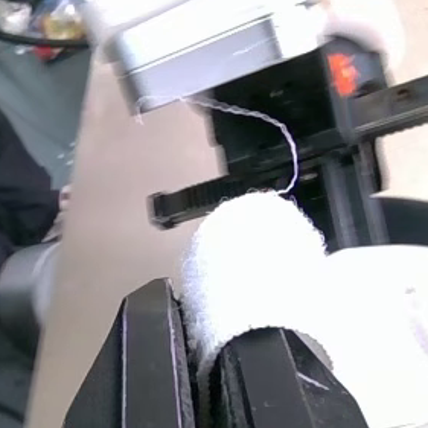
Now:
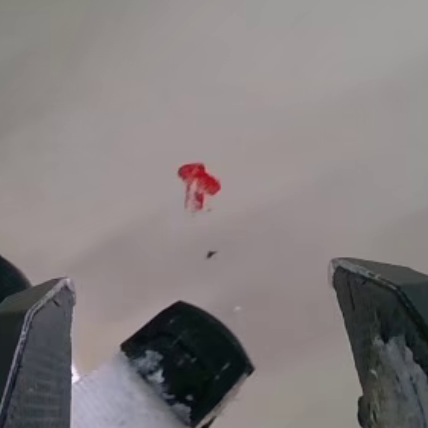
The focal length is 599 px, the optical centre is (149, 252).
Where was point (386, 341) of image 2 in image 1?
on the gripper
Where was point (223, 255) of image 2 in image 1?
out of view
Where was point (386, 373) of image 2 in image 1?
on the gripper
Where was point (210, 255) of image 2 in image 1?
out of view
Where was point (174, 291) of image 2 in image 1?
out of view
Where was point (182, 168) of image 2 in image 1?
out of view
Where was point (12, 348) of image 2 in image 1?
on the gripper
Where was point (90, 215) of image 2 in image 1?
out of view
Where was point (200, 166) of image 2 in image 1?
out of view
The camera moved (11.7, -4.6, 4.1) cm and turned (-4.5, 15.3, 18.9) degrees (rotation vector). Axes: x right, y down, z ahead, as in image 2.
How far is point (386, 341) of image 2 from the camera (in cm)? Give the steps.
Same point in image 1: it moves with the camera, so can't triangulate
Estimated depth ≈ 8.2 cm
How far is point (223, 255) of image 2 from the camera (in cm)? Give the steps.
Same point in image 1: out of view, so can't triangulate
Estimated depth ≈ 15.6 cm
